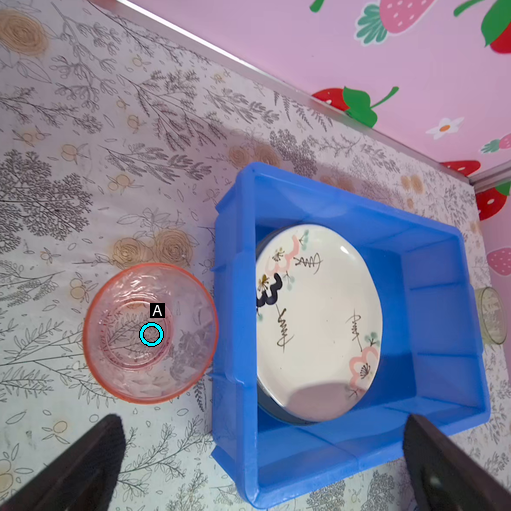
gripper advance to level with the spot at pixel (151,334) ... 15.5 centimeters
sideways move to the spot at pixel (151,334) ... left 10.5 centimeters
